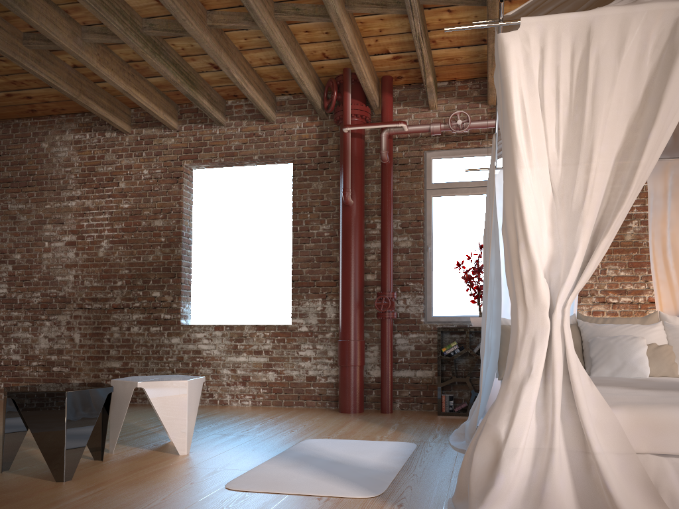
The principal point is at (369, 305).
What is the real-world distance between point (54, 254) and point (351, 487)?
217 inches

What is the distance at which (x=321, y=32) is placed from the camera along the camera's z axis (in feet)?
16.8

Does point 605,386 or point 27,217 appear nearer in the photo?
point 605,386

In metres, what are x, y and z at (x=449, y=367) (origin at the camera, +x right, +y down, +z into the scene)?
(0.81, 0.63, 5.88)

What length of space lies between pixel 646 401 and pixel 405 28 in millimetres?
3851

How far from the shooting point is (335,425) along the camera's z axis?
5.04 metres

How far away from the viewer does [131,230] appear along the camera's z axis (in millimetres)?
6675

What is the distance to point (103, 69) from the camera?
5.34 m

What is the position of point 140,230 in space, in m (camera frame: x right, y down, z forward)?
(-2.59, -0.84, 6.65)

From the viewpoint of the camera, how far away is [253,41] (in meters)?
5.28

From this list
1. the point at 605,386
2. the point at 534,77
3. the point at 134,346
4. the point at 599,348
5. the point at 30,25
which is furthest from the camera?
the point at 134,346

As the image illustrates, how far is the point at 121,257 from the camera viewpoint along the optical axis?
6685mm

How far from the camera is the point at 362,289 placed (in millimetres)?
5861

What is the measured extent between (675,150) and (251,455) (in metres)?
3.70

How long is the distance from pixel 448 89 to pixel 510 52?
12.6ft

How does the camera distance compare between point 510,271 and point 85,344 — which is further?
point 85,344

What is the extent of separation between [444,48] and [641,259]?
2717 mm

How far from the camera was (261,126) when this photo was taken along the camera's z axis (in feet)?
21.0

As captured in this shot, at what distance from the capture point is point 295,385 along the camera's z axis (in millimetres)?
6199

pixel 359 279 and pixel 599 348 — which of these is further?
pixel 359 279

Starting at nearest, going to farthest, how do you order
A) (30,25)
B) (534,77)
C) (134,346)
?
(534,77)
(30,25)
(134,346)

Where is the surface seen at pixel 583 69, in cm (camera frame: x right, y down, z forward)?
(86, -95, 235)

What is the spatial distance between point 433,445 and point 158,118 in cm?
460
